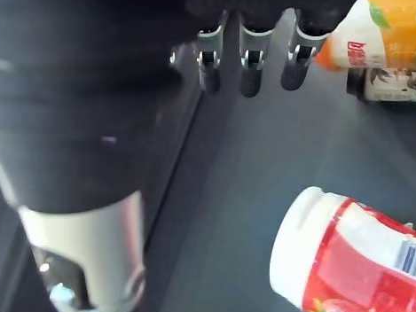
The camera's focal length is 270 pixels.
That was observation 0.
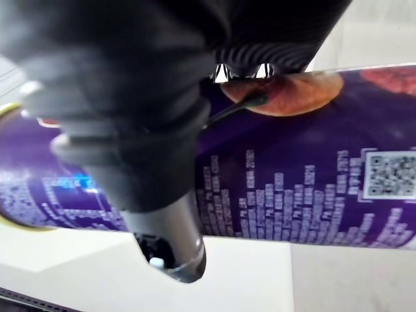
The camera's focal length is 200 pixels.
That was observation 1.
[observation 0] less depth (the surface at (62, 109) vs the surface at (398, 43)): The surface at (62, 109)
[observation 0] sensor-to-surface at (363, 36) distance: 7.1 inches
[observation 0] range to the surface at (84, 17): 1.7 inches
